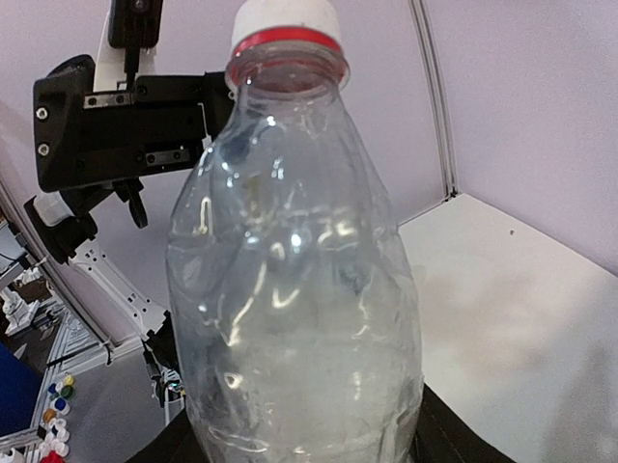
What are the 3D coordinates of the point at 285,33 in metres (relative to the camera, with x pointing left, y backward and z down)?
(0.006, -0.066, -0.045)

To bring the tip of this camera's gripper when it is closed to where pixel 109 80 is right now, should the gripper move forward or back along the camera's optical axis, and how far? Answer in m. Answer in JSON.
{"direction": "forward", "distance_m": 0.093}

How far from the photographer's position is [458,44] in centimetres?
61.4

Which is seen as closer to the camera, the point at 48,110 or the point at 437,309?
the point at 48,110

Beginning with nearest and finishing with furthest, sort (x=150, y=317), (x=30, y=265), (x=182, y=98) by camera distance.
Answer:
(x=182, y=98), (x=150, y=317), (x=30, y=265)

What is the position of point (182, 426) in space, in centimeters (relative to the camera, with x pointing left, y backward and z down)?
(3.1, -6.5, 4.7)

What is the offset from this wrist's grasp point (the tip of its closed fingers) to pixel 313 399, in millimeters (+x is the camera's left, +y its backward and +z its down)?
(1, 42, -24)

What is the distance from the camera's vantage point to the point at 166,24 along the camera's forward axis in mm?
496

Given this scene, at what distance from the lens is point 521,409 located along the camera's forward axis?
343 mm

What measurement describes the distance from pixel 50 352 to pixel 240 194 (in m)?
1.16

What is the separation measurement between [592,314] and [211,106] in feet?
2.04

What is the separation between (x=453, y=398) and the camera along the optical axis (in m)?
0.40

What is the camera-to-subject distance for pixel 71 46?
447 millimetres

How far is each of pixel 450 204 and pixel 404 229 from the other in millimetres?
155

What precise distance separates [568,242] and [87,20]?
106.4 cm

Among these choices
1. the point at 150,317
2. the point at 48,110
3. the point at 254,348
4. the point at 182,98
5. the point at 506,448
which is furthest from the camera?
the point at 150,317

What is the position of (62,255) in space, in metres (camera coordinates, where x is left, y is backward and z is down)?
(0.404, -0.430, 0.040)

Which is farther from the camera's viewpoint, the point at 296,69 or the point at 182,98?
the point at 182,98

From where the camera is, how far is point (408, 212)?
0.88 m

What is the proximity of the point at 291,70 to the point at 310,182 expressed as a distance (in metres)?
0.03

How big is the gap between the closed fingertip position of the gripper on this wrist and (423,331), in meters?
0.49

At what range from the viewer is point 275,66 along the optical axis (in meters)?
0.07

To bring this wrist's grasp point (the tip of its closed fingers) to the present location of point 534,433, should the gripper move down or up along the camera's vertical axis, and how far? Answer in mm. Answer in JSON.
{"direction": "down", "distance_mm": 216}

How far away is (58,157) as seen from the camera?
14.0 cm

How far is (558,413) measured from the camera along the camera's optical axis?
0.31m

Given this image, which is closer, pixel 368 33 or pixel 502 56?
pixel 502 56

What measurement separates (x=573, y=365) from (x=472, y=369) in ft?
0.54
